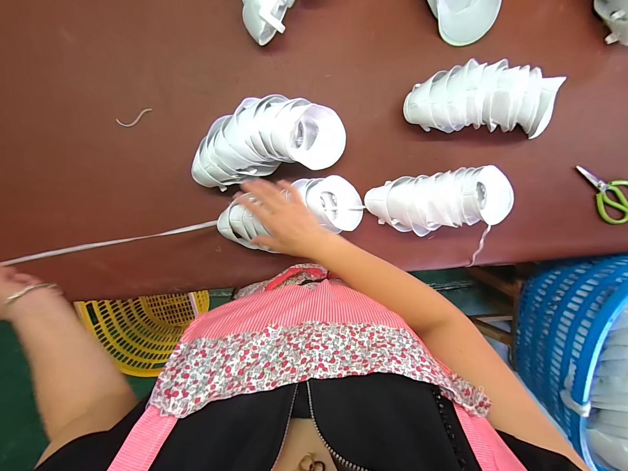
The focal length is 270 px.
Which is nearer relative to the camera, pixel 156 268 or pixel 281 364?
pixel 281 364

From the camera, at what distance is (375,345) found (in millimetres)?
237

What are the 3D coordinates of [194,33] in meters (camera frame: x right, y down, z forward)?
(-0.229, -0.389, 0.515)

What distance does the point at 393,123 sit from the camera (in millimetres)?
606

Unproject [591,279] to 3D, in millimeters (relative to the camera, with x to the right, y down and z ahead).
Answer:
(718, 114, 692)

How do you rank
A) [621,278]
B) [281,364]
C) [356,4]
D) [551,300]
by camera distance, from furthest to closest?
1. [551,300]
2. [621,278]
3. [356,4]
4. [281,364]

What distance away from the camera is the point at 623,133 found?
0.623 meters

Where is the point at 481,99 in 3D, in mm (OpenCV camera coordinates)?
(321, -261, 513)

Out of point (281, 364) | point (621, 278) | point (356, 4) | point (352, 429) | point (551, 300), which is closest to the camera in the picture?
point (352, 429)

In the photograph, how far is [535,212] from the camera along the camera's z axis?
0.671 m

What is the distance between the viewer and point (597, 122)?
61.7 cm

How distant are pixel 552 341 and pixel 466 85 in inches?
28.19

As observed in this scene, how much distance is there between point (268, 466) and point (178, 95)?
2.071 feet

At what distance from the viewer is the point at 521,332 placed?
0.854 m

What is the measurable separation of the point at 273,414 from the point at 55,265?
1.901ft

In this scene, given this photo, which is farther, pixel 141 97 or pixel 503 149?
pixel 503 149

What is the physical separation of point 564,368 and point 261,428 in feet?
2.852

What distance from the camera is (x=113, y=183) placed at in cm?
77.2

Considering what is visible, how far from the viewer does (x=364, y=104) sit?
59.6 centimetres

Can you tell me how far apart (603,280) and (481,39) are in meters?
0.647

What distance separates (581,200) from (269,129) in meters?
0.759

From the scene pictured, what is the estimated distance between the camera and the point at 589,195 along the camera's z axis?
25.39 inches

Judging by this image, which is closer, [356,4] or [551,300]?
[356,4]
